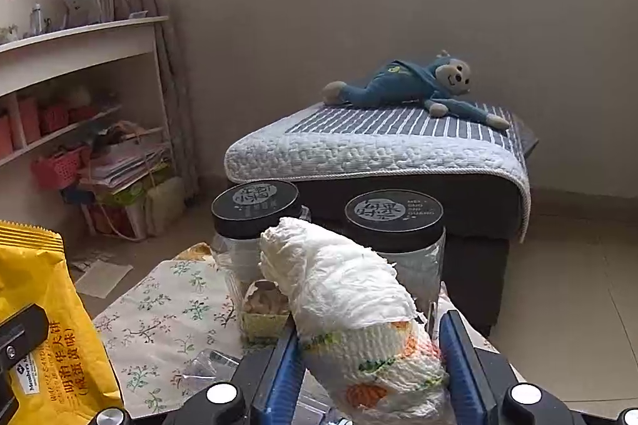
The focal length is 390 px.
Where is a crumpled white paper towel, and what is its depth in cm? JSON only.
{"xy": [364, 312], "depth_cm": 9.9}
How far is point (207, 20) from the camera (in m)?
1.112
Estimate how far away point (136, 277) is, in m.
0.975
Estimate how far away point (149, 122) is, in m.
1.204
